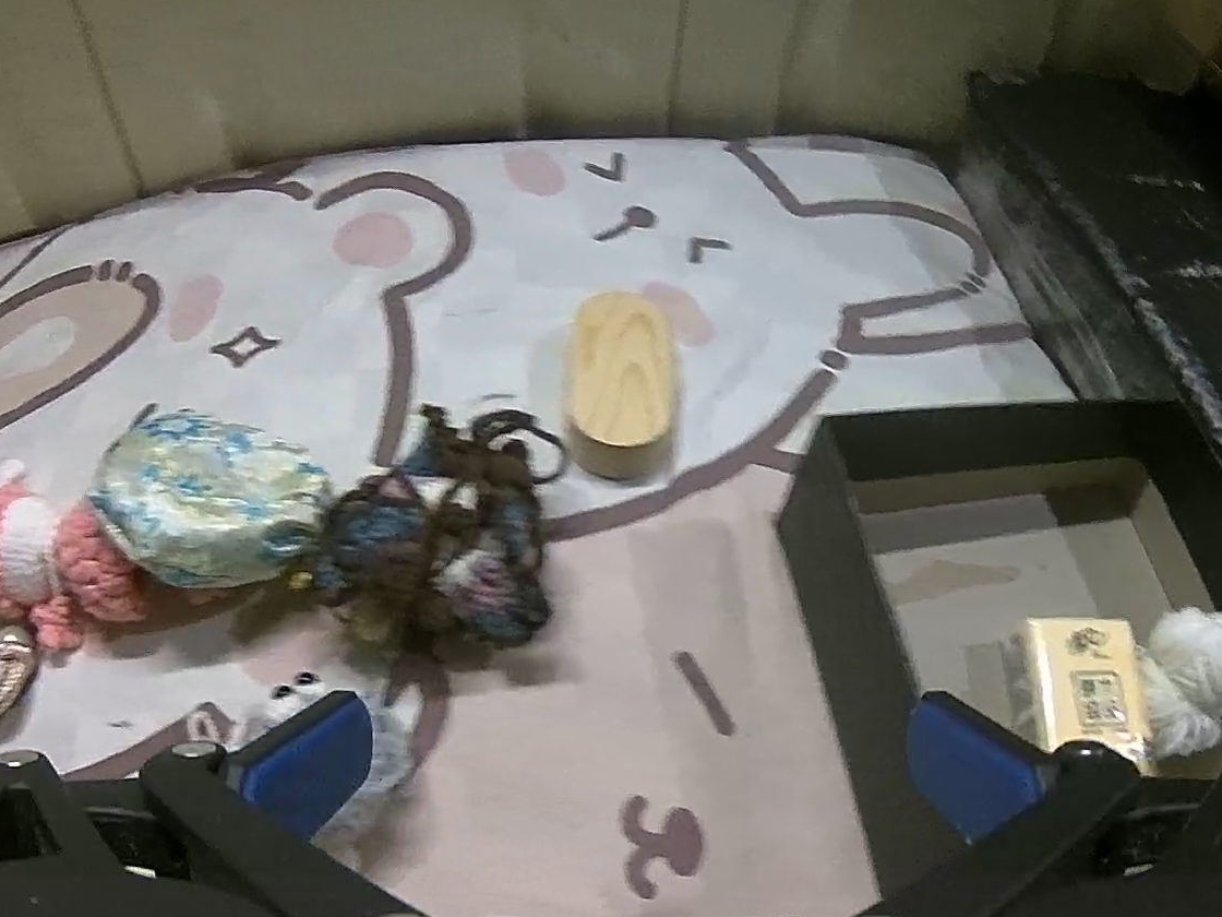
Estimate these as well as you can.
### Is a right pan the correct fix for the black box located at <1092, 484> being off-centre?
Yes

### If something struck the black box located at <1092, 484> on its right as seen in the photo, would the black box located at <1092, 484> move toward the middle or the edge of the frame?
The middle

